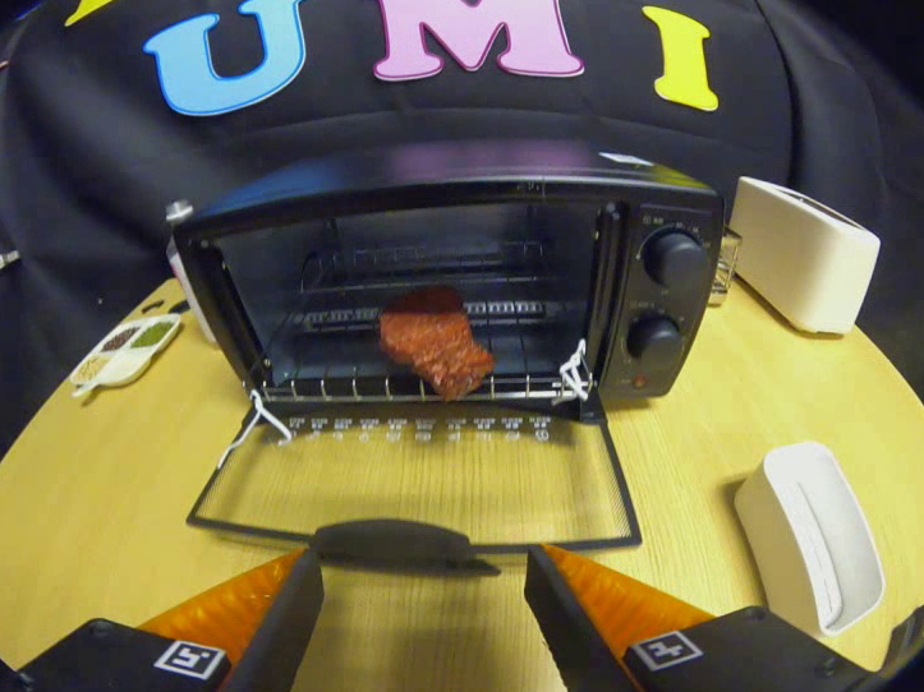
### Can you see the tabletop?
Yes

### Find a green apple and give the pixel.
Not visible

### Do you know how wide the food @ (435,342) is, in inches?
2.1 inches

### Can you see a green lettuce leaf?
No

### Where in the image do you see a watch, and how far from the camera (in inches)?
Not in this picture

